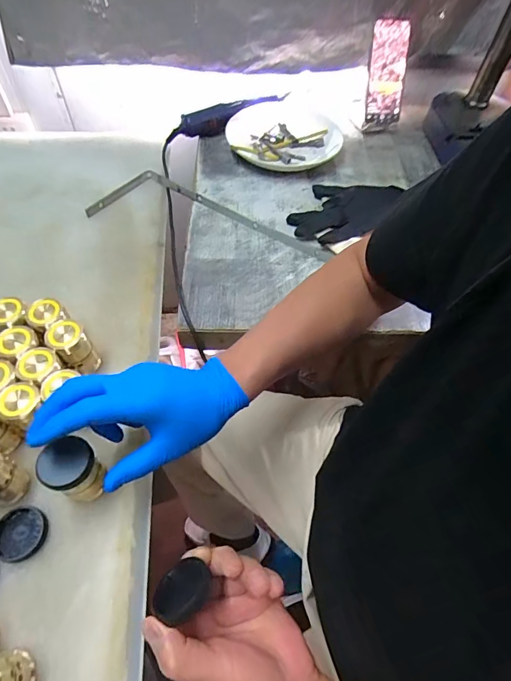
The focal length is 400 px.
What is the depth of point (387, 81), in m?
0.676
